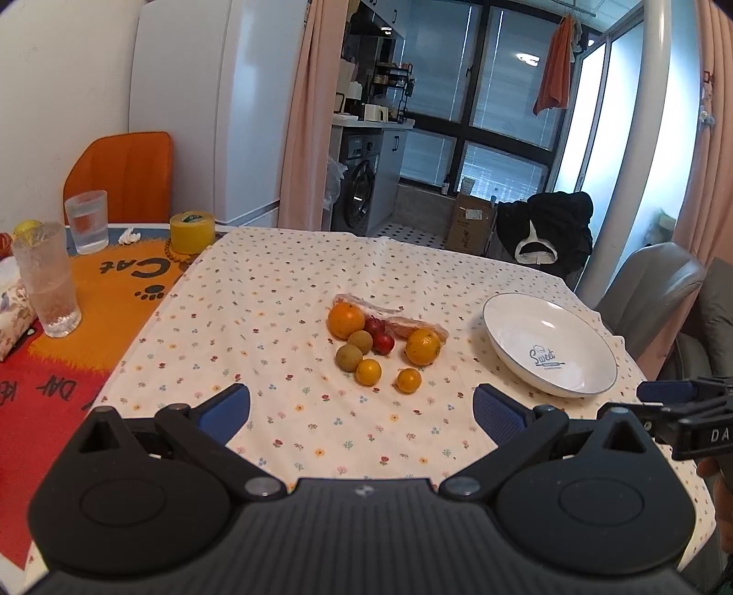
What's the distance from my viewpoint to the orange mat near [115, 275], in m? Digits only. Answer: 0.41
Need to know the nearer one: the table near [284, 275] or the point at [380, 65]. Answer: table near [284, 275]
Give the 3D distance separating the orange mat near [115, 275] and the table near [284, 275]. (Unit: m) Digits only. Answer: 0.27
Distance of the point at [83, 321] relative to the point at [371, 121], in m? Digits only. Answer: 1.85
